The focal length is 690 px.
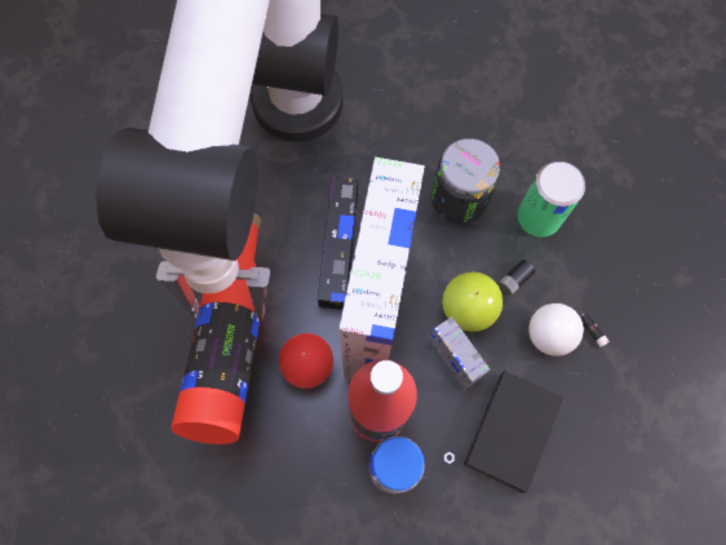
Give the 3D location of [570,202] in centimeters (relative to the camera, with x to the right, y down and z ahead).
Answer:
(27.4, -9.3, 91.3)

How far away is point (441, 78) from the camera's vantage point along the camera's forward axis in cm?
111.1

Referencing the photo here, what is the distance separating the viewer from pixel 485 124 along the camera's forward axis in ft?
3.56

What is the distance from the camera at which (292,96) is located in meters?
1.00

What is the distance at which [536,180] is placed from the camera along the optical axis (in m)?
0.93

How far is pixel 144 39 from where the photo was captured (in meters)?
1.13

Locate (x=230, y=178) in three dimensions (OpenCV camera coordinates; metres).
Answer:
(-0.115, -0.081, 0.604)

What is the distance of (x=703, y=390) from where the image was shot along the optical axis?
0.96 metres

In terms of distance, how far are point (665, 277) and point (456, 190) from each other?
34.5cm

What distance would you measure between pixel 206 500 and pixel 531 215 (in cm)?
58.7

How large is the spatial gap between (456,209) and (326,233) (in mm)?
188

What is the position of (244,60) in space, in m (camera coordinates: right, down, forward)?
(-0.109, -0.196, 0.642)

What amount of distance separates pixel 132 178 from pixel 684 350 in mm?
775

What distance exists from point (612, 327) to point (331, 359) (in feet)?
1.33

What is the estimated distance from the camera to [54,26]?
113.5 cm

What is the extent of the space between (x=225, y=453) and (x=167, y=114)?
0.49 metres

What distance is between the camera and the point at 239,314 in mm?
833

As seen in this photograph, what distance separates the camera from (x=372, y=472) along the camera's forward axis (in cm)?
82.0
